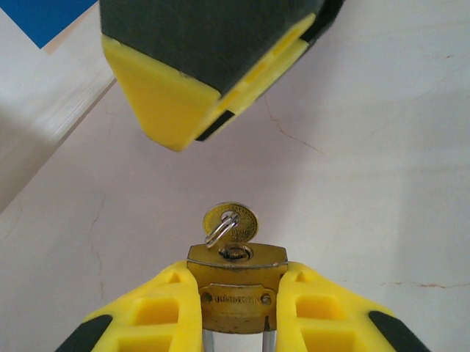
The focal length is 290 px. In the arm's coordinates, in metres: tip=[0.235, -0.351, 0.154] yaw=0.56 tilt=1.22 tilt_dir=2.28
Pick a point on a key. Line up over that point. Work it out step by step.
Key: at (230, 219)
Spot straight below the gripper: (240, 282)
Gap right in the image ≈ 0.001 m
Gap up in the image ≈ 0.017 m
Image right, in the arm's axes = (cos(yaw), sin(yaw)) = (cos(0.56), sin(0.56)) = (0.847, 0.531)
Image up, in the arm's axes = (-sin(yaw), cos(yaw)) = (-0.531, 0.847)
Move = gap right × image right + gap up × image up = 0.001 × (0.847, 0.531) + 0.017 × (-0.531, 0.847) = (-0.008, 0.015) m
Goal = tip + move = (0.235, -0.351) + (-0.008, 0.015) = (0.227, -0.336) m
Length of the move = √((-0.008)² + 0.015²) = 0.017 m
Lined up already (within 0.02 m)? 0.017 < 0.02, so yes
